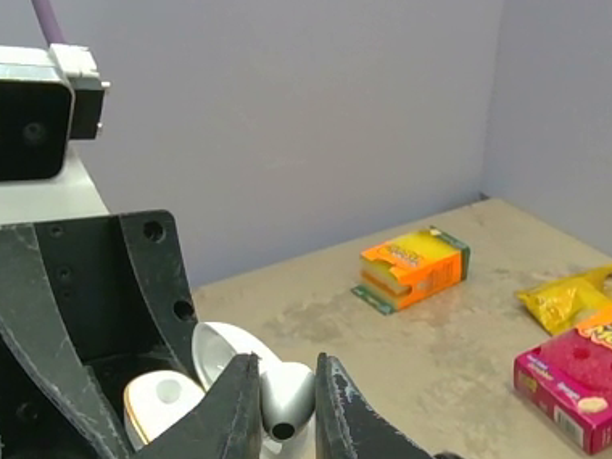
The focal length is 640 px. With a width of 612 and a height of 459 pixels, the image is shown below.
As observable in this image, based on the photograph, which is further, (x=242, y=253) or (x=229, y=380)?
(x=242, y=253)

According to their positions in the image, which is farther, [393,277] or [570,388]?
[393,277]

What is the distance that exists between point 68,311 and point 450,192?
855 millimetres

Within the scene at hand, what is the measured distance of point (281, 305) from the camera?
0.767 metres

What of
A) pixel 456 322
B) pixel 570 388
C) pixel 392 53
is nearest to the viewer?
pixel 570 388

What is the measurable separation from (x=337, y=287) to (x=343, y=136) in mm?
212

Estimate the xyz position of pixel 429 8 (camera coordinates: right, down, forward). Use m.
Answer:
(0.160, -0.286, 0.859)

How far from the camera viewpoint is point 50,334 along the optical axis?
0.187 meters

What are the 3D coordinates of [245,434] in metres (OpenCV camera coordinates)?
(-0.009, 0.031, 0.093)

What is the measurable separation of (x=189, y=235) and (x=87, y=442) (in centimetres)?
65.9

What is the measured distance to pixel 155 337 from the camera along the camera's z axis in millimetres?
208

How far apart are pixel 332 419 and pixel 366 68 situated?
0.790 meters

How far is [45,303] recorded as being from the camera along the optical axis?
193 millimetres

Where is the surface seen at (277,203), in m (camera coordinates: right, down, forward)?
(-0.039, -0.033, 0.864)

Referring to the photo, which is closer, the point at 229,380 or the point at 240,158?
the point at 229,380

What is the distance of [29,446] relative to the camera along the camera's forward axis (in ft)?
0.631

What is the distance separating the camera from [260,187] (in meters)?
0.839

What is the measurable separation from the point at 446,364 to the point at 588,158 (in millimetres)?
369

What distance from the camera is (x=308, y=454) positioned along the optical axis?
554mm

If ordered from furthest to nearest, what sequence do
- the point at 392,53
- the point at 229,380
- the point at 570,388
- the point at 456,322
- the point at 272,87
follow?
1. the point at 392,53
2. the point at 272,87
3. the point at 456,322
4. the point at 570,388
5. the point at 229,380

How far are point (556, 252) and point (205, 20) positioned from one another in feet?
1.736

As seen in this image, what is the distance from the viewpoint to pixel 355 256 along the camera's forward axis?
0.858 m

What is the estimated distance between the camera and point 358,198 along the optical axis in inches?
36.43
